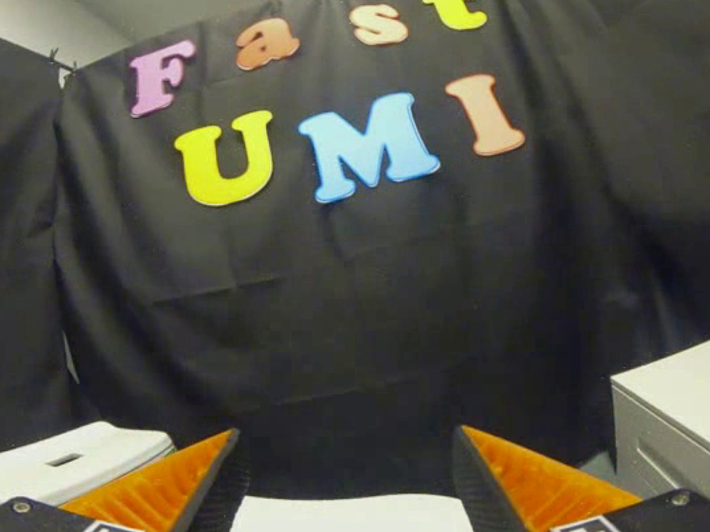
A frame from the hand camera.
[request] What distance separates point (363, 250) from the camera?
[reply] 118.2 cm
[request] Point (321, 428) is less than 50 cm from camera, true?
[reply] No
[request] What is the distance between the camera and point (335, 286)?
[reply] 117.8 cm
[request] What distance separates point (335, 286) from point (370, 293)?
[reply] 9.6 cm
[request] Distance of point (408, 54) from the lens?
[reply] 122.4 cm
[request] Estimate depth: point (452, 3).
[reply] 123.4 cm
